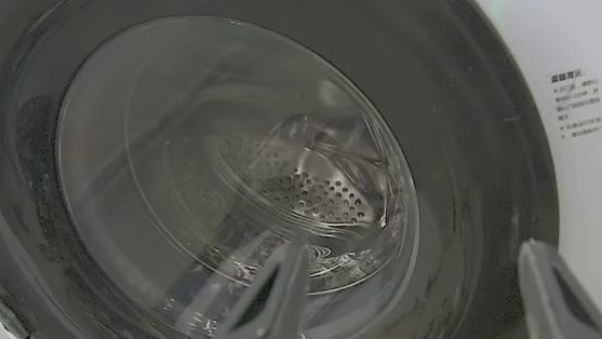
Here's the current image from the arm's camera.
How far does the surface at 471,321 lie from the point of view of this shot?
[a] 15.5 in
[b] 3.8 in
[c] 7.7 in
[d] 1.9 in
a
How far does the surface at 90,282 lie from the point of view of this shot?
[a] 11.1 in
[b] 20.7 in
b
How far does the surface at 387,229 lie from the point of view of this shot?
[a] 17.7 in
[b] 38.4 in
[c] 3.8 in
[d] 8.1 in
a
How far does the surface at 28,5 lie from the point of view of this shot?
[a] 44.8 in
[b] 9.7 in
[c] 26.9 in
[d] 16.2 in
d
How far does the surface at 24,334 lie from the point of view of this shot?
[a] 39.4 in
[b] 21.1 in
b
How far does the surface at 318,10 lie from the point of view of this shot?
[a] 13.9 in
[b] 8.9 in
a
